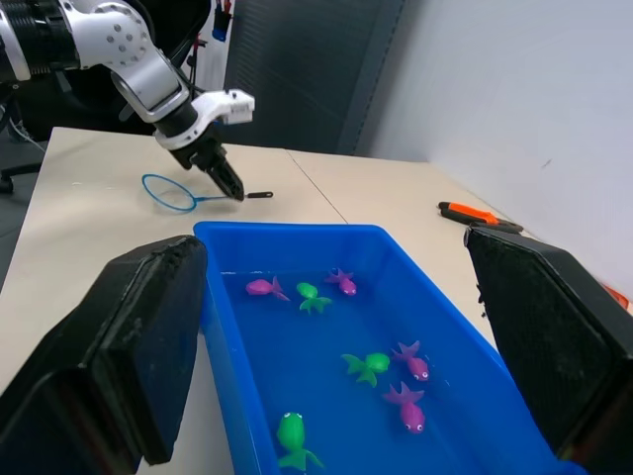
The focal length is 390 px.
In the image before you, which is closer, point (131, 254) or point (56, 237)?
point (131, 254)

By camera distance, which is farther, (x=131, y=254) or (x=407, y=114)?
(x=407, y=114)

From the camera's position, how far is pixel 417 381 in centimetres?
32.1

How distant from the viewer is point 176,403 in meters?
0.073

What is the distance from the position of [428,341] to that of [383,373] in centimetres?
4.9

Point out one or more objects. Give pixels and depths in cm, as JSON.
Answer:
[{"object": "toy fish", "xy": [368, 365], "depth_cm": 32.3}]

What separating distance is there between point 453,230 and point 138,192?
491 mm

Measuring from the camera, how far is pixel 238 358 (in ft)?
0.734

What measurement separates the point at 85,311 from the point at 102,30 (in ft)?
1.190

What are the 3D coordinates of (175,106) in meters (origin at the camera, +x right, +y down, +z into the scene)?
(-0.143, -0.130, 0.389)

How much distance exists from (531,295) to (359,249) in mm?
327

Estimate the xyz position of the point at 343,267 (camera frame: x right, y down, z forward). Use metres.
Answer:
(0.028, 0.034, 0.405)

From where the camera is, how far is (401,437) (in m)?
0.277

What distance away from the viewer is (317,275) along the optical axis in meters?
0.399

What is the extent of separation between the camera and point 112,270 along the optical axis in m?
0.070

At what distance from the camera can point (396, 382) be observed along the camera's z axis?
318 millimetres

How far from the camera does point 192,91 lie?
42.0 centimetres

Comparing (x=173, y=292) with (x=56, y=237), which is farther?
(x=56, y=237)
